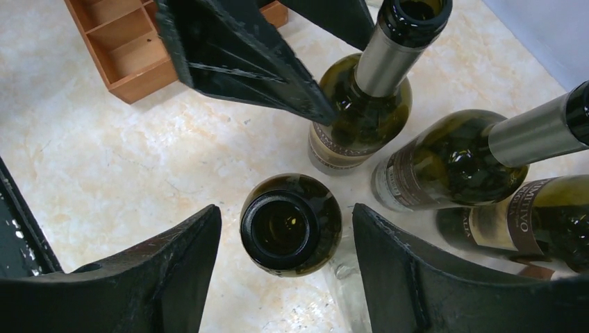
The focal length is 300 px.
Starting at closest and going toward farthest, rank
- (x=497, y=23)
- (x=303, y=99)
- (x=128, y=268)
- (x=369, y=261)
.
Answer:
(x=128, y=268), (x=369, y=261), (x=303, y=99), (x=497, y=23)

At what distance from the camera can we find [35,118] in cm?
42.5

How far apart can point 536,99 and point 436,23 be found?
0.411m

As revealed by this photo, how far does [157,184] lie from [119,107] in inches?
5.04

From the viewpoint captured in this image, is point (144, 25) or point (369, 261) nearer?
point (369, 261)

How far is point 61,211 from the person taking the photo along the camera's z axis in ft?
1.321

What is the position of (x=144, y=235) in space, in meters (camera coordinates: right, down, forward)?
(-0.199, 0.089, 0.396)

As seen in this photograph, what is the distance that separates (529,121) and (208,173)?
35.1 centimetres

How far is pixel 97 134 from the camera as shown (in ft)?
1.376

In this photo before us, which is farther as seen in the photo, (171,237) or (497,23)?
(497,23)

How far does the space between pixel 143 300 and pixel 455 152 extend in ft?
0.664

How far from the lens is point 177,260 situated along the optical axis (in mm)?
92

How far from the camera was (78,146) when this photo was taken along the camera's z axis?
1.369 ft

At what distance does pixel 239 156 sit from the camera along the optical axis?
1.349 ft

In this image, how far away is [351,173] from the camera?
40.5 cm

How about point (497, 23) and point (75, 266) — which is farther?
point (497, 23)

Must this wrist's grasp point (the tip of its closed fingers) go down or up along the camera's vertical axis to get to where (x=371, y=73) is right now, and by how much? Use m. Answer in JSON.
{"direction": "up", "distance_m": 0.075}

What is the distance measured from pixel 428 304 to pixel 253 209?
64mm

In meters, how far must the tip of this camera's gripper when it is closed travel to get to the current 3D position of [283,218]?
0.037

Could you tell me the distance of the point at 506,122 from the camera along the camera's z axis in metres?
0.170

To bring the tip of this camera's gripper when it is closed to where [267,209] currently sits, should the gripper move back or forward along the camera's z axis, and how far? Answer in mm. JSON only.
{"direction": "back", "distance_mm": 38}

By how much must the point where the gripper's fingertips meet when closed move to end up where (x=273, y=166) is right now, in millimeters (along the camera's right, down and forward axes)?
(-25, -24, 259)

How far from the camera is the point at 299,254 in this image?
0.353 ft

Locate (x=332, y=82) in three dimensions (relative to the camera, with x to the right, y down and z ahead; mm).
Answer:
(26, -60, 211)

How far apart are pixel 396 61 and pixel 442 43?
35.2cm

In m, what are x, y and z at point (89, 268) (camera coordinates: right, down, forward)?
(-0.052, 0.025, 0.075)

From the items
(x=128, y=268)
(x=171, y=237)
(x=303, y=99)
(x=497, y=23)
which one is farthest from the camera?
(x=497, y=23)
